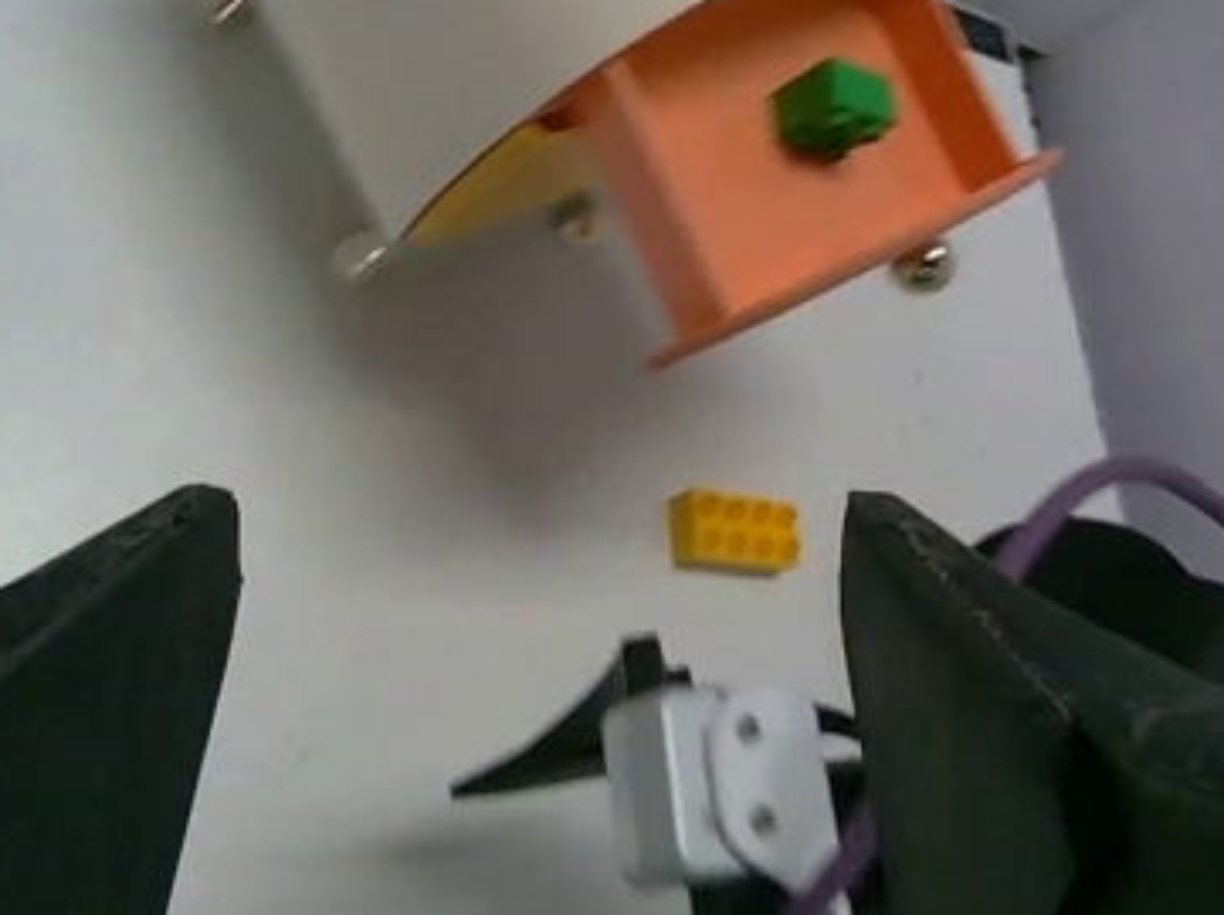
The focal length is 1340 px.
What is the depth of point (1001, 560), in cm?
32.3
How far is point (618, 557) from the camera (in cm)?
60.3
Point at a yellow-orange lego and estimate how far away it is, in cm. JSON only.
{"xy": [737, 533], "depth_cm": 62.4}
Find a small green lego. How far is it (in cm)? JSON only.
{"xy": [835, 103], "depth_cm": 46.0}
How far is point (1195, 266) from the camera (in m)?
0.875
